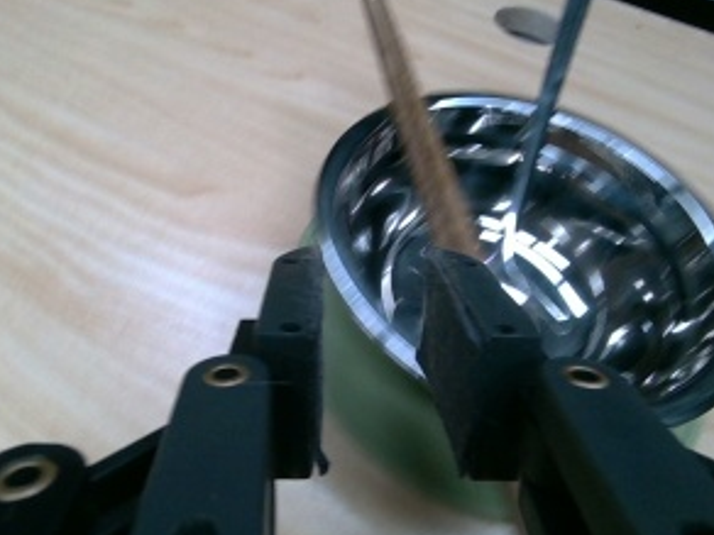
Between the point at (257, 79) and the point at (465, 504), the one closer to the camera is the point at (465, 504).
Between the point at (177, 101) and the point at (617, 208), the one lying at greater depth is the point at (177, 101).
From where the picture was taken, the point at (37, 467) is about 0.059 m away.
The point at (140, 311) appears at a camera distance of 0.186 m.
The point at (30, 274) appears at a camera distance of 0.188 m.
